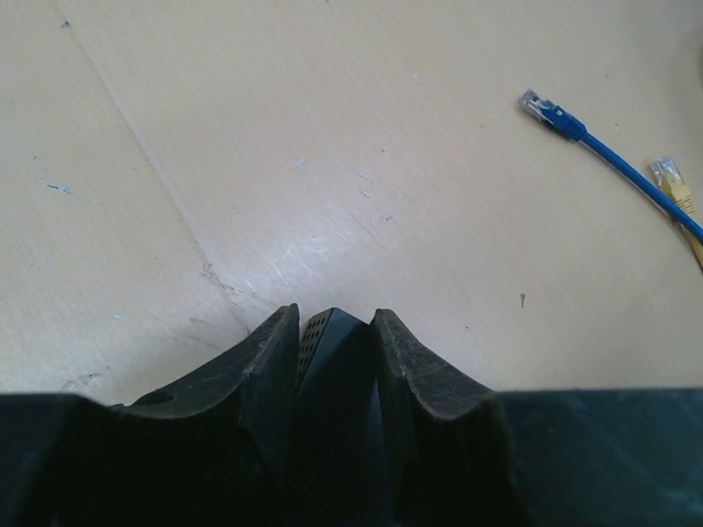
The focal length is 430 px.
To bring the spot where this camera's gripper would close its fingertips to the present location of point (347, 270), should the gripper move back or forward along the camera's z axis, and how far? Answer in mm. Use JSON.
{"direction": "forward", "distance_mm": 29}

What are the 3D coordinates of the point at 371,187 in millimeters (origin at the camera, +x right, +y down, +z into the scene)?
(8, -37, 194)

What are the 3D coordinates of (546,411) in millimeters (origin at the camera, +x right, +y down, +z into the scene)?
(15, 11, 33)

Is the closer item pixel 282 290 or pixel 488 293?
pixel 282 290

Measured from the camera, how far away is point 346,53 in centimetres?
20.7

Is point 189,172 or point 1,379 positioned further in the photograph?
point 189,172

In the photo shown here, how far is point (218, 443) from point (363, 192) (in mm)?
140

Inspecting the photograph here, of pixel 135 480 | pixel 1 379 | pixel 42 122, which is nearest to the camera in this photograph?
pixel 135 480

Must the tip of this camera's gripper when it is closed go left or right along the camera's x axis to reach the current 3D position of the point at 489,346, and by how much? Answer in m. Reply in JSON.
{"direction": "right", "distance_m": 0.068}

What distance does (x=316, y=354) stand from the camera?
14.4 cm

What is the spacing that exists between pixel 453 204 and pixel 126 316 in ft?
0.489

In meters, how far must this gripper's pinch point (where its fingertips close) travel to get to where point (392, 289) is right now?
0.043

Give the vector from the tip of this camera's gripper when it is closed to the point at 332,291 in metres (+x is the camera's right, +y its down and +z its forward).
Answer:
(-0.003, -0.007, 0.024)

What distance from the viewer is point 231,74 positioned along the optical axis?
180 millimetres

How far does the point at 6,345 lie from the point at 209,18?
0.484ft

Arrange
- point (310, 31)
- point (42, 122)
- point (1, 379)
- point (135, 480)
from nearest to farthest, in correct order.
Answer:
point (135, 480) < point (1, 379) < point (42, 122) < point (310, 31)

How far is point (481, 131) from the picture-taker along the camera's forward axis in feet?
0.758

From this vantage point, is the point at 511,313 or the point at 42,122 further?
the point at 511,313

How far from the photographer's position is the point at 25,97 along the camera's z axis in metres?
0.146

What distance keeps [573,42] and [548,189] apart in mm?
126

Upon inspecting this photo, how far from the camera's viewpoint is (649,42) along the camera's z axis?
332 mm

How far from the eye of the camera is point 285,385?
0.422ft

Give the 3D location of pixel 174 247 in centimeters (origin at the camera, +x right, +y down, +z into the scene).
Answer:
(-6.5, -0.8, 15.4)

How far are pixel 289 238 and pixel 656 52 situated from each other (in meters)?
0.344

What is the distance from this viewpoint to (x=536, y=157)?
0.801ft

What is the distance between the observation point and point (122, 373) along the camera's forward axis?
13.8 centimetres

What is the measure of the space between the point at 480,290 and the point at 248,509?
0.148 meters
